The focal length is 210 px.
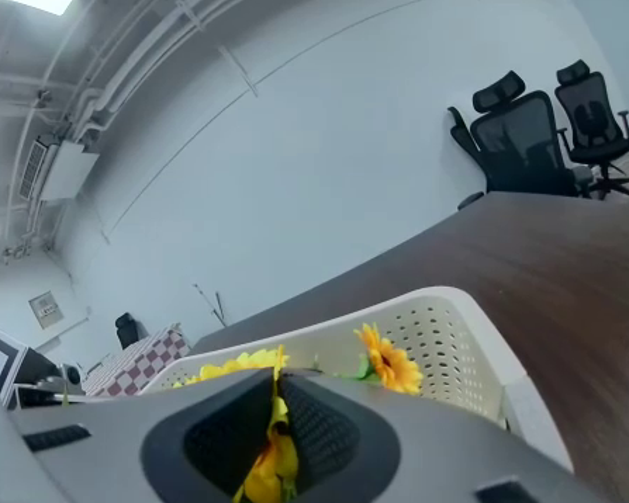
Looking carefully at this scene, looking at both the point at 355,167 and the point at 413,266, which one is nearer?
the point at 413,266

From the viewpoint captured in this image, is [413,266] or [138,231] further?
[138,231]

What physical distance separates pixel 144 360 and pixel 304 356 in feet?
4.959

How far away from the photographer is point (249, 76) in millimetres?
1449

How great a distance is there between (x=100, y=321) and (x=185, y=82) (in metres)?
3.880

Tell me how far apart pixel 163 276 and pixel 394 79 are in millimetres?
2916

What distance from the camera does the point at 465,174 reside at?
1.491m

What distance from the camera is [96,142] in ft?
4.864

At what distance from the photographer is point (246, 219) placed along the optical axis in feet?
5.845

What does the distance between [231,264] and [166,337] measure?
889mm

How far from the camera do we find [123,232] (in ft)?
6.361

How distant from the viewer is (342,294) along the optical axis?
21.13 inches

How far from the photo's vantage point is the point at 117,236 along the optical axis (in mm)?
1961

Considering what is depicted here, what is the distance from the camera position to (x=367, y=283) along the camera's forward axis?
1.716ft

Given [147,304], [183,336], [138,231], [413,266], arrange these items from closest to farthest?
[413,266], [183,336], [138,231], [147,304]

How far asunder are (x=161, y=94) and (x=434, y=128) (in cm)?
248.1

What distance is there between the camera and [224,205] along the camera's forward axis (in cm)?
176.5

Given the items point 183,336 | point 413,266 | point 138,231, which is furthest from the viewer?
point 138,231

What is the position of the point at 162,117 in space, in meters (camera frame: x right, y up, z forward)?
(-1.437, 1.371, 1.569)

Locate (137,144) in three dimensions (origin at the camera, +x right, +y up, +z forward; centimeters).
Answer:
(-183.4, 120.0, 165.1)

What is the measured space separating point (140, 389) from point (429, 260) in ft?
5.279

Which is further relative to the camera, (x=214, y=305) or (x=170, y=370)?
(x=214, y=305)

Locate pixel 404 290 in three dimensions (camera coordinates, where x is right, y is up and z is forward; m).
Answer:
(0.180, -0.075, 0.413)
